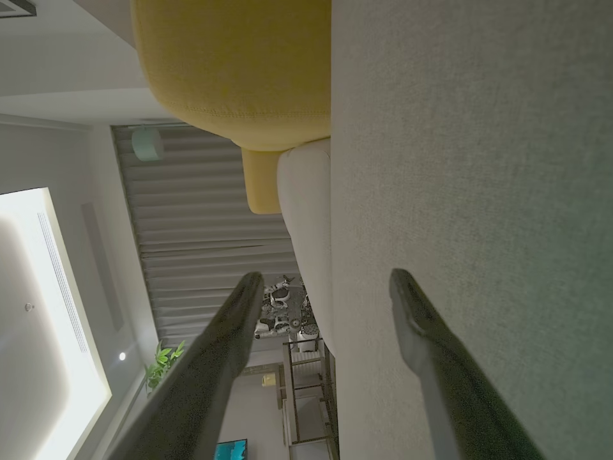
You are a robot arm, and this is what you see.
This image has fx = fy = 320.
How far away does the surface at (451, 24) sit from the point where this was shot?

0.5 feet.

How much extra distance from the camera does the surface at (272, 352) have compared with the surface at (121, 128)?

2.0 feet.

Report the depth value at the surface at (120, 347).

12.5 feet.

